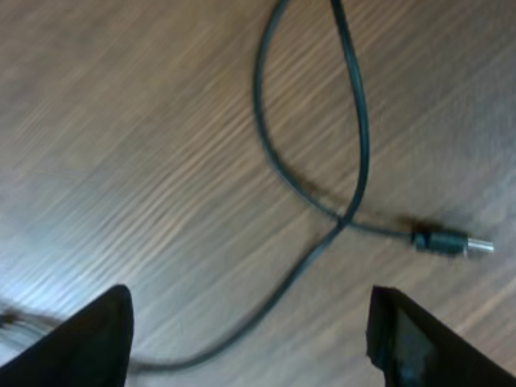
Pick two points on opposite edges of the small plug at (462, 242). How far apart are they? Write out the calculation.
Physical span: about 3.9 cm
Endpoints: (411, 233), (493, 248)
Span in the image = sqrt((493 - 411)^2 + (248 - 233)^2) = 83 px
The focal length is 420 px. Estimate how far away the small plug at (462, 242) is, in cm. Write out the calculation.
Depth = focal length * physical span / span in the image = 420 * 3.9 / 83 = 19.7 cm
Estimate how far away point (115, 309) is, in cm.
8.3
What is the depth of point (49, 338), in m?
0.07
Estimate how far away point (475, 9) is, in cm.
18.4
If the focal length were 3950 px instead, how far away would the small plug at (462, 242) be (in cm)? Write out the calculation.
Depth = focal length * physical span / span in the image = 3950 * 3.9 / 83 = 185.6 cm
